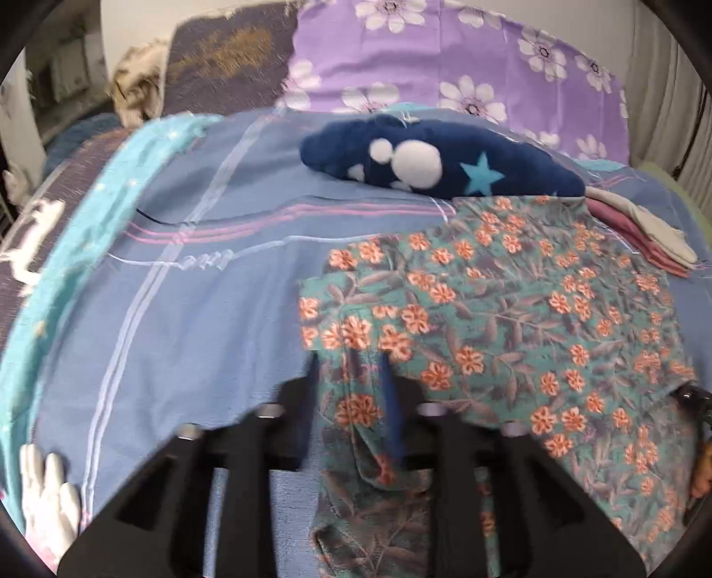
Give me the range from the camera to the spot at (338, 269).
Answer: About 7.6 inches from the camera.
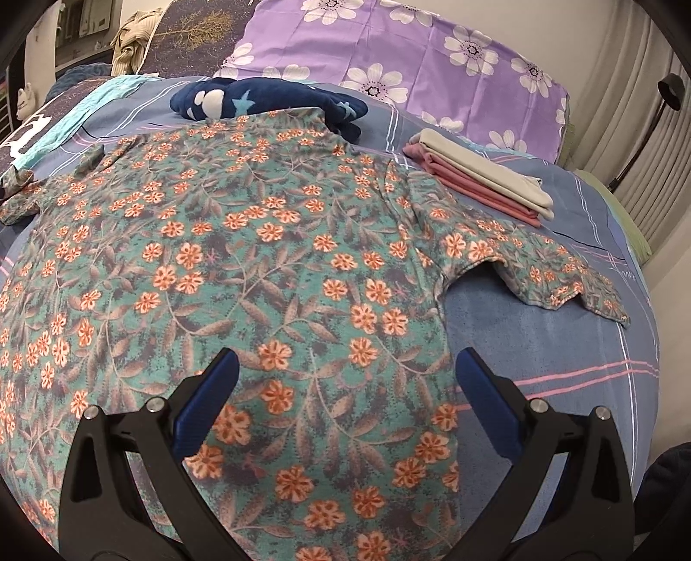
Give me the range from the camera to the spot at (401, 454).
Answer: About 4.6 inches from the camera.
